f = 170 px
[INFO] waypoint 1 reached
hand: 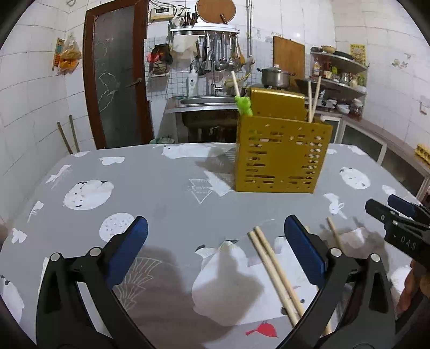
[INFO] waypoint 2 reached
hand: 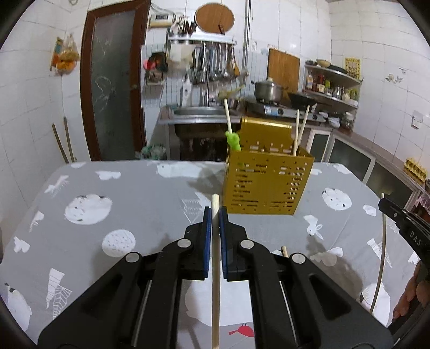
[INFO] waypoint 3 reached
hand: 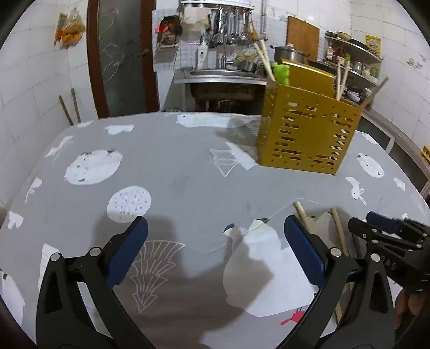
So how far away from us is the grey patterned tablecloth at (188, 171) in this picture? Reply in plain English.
Close to 9.1 in.
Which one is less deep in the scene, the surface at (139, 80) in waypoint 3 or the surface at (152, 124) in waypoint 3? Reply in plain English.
Pretty sure it's the surface at (152, 124) in waypoint 3.
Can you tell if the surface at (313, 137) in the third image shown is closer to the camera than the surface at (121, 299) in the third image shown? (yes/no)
No.
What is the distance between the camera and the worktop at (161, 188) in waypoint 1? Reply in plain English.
It's 10.9 in away.
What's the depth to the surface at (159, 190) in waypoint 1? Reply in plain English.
Roughly 10.7 in.
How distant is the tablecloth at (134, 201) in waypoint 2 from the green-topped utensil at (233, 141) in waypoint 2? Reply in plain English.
Looks like 9.0 in.
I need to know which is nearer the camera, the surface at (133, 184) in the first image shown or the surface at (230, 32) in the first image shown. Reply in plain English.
The surface at (133, 184) in the first image shown is in front.
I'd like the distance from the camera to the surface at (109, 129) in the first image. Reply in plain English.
The surface at (109, 129) in the first image sits about 53.0 in away.
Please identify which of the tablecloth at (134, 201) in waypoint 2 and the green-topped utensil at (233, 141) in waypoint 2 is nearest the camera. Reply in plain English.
It looks like the green-topped utensil is nearer.
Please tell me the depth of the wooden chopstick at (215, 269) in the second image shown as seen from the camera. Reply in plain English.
3.9 in, roughly.
